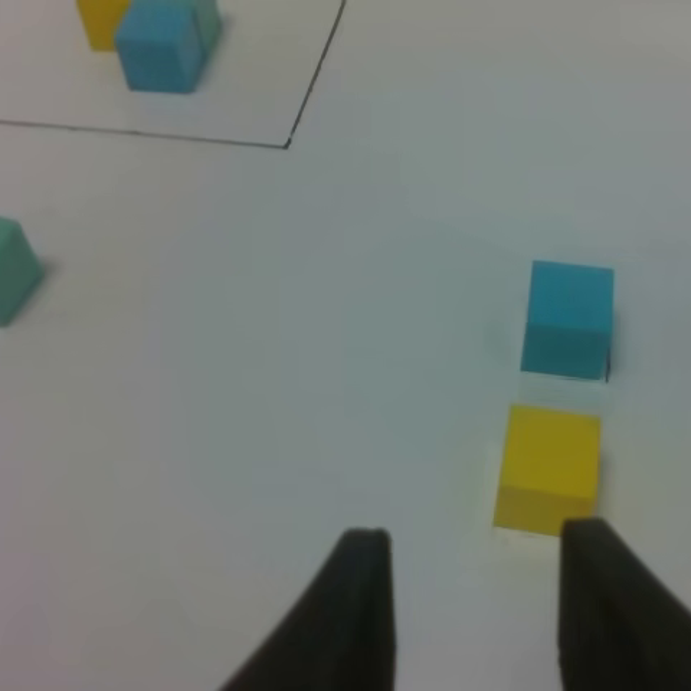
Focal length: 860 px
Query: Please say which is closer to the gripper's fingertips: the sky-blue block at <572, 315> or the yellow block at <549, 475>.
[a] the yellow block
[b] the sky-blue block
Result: [a]
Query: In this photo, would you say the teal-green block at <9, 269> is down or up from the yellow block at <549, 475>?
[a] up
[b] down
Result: [a]
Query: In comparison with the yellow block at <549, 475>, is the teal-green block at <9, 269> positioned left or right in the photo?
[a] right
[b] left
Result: [b]
